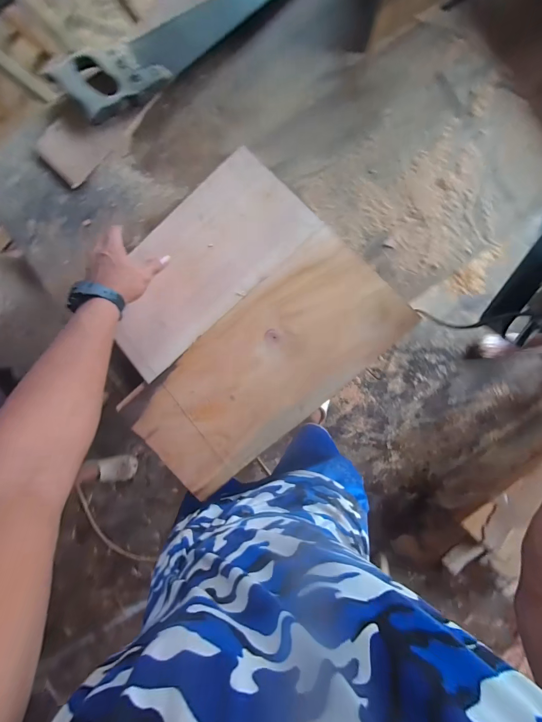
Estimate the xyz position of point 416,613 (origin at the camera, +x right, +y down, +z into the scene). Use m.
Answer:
(0.117, 0.202, 0.241)

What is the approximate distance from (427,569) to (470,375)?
0.90m

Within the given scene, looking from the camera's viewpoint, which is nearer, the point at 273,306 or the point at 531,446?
the point at 273,306

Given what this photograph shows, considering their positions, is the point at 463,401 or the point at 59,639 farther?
the point at 59,639

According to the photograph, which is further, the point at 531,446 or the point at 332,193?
the point at 531,446

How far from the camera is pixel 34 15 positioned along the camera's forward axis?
118.0 cm

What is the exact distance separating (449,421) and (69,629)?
2136 mm

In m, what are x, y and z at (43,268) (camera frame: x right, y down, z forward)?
(-0.452, -0.183, 0.598)

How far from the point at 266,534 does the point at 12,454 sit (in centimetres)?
28.8

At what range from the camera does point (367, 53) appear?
1.749 feet

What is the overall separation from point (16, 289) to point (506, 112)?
4.957 feet

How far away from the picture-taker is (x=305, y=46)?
544 mm

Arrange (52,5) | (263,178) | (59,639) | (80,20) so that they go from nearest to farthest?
(263,178)
(52,5)
(80,20)
(59,639)

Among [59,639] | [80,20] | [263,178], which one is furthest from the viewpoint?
[59,639]

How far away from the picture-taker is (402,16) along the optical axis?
520mm

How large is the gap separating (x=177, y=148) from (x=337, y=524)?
748 millimetres

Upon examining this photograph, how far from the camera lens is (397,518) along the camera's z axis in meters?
1.41

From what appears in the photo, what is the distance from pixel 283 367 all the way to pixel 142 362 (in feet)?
0.86

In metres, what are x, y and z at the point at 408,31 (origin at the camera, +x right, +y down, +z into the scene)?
(0.243, -0.581, 0.530)

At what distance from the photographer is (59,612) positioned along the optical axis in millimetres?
1508

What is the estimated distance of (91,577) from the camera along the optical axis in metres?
1.51

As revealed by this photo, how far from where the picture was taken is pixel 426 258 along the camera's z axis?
21.92 inches

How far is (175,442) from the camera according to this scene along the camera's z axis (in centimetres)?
58.1
